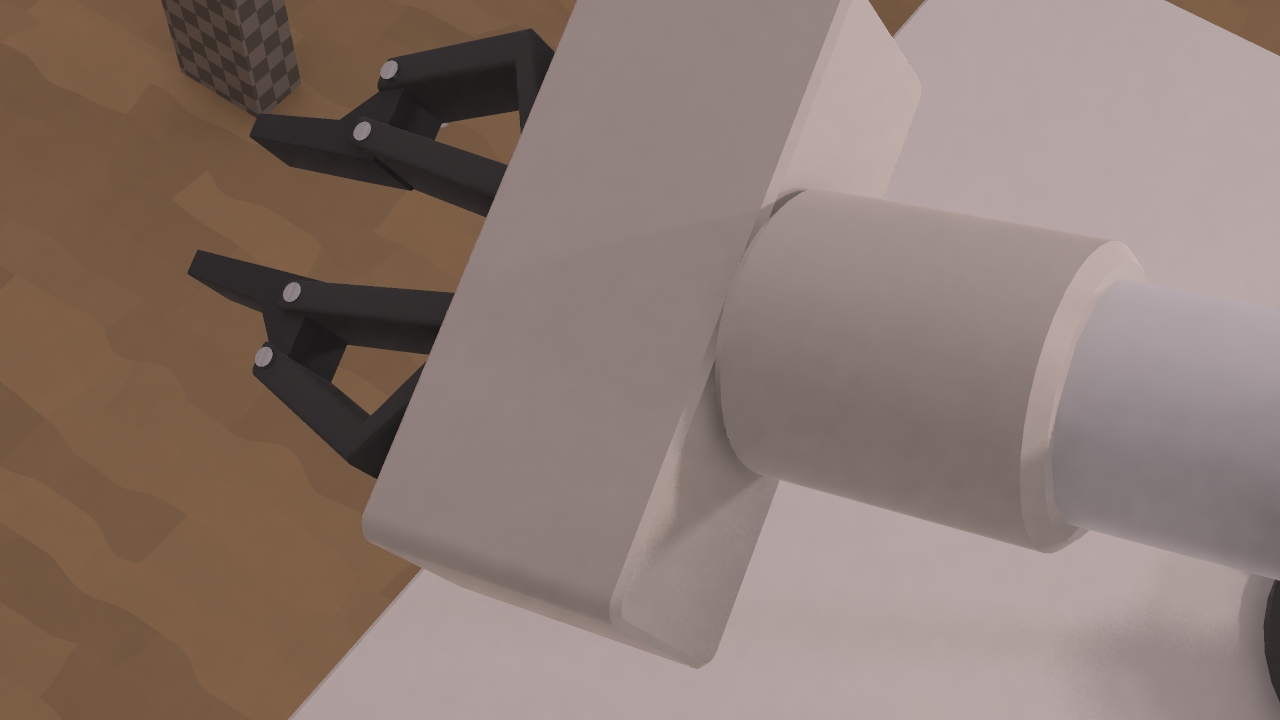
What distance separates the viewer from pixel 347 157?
402 mm

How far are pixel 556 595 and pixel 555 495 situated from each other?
0.018 m

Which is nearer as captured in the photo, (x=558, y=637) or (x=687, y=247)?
(x=687, y=247)

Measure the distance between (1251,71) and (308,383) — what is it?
0.581 meters

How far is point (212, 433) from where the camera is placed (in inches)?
70.79

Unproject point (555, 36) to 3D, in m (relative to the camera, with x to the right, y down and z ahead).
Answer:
(-0.096, -0.369, 2.094)

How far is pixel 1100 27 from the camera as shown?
0.841m

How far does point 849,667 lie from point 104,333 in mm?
1353

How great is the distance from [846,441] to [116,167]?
178.5 centimetres

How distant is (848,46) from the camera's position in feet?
1.127

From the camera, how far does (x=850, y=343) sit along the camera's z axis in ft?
1.011

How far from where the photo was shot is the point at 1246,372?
0.925ft

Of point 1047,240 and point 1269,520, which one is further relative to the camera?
point 1047,240

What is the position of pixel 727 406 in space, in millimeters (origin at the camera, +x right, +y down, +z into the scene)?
(15, 8, 325)

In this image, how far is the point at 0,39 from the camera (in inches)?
81.81

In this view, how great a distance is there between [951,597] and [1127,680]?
6.9cm

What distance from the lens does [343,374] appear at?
6.031ft

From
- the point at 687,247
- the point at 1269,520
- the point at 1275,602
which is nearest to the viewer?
the point at 1269,520

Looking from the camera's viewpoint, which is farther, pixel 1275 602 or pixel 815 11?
pixel 1275 602

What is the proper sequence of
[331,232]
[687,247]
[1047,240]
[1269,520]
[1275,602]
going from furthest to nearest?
[331,232] → [1275,602] → [687,247] → [1047,240] → [1269,520]

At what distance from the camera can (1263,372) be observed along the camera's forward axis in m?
0.281

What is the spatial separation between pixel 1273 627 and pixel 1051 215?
205 millimetres

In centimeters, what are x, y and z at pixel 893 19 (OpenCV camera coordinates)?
(29.2, -39.3, 211.8)
